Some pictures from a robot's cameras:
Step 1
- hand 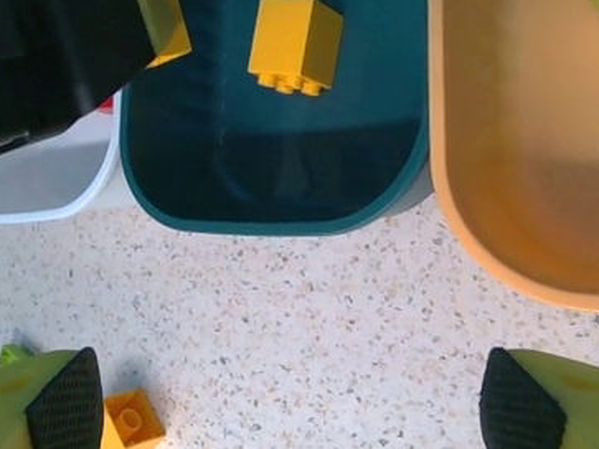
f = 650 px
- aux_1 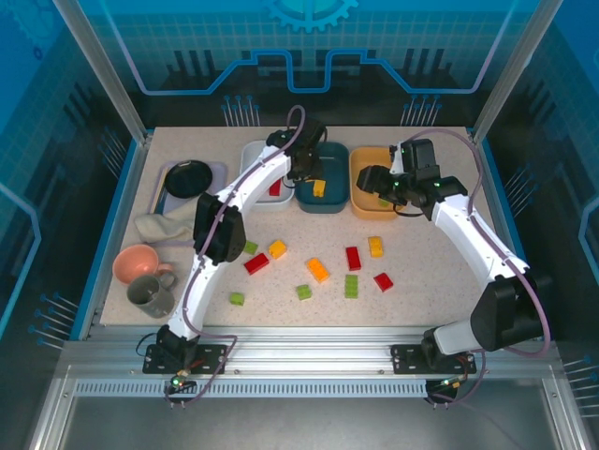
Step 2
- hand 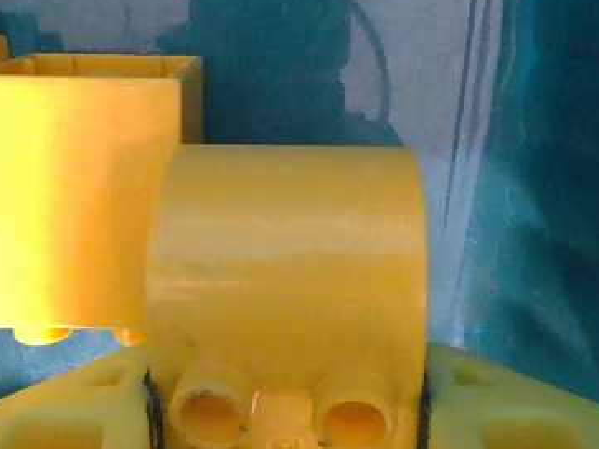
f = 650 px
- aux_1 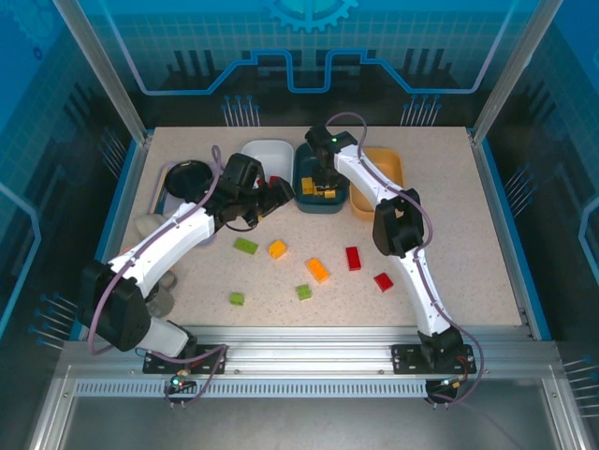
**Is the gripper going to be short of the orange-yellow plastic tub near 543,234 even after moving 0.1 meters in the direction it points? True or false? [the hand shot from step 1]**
true

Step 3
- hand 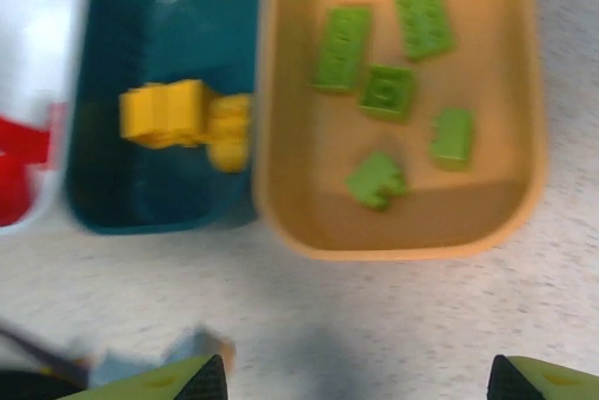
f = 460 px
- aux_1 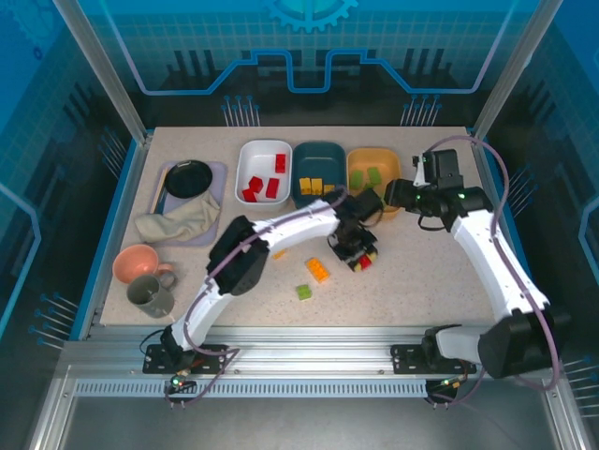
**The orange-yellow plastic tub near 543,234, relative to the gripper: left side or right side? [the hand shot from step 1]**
right

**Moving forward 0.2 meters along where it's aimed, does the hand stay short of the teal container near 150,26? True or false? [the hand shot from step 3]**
true

